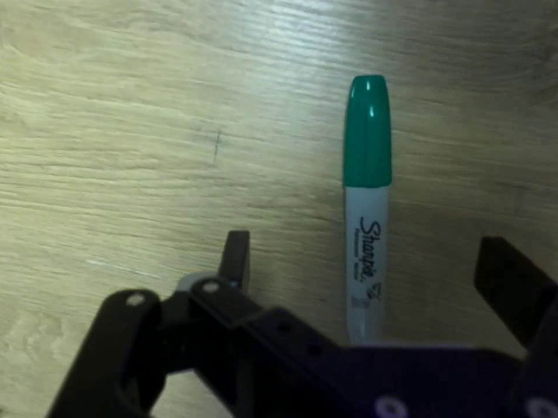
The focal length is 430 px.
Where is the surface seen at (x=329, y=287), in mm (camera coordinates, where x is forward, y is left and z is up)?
(229, -27, -42)

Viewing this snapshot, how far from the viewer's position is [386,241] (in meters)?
0.211

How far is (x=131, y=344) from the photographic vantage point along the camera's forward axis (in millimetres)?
92

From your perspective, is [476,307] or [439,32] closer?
[439,32]

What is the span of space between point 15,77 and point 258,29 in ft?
0.429

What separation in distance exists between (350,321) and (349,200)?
64 millimetres

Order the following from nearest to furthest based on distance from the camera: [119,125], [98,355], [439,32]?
[98,355] → [439,32] → [119,125]

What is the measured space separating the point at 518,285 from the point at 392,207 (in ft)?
0.295

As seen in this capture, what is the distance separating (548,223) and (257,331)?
18.6 cm

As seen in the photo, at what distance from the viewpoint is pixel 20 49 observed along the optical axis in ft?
0.722

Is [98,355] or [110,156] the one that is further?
[110,156]

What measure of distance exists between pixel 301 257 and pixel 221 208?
1.98 inches

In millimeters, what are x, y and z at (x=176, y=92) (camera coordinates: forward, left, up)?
(217, 52, 59)

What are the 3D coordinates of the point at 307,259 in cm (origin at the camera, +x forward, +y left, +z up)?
(22.7, -1.5, -2.7)

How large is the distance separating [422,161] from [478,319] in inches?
3.51

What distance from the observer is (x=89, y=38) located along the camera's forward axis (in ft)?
0.708

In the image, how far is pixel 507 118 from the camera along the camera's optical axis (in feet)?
0.675

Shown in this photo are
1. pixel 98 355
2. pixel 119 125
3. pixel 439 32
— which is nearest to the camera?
pixel 98 355

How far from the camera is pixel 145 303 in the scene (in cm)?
10.6

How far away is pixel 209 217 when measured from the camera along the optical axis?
227mm

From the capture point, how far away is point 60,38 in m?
0.217

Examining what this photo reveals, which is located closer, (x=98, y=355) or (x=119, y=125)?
(x=98, y=355)

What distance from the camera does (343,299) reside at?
23.0 cm
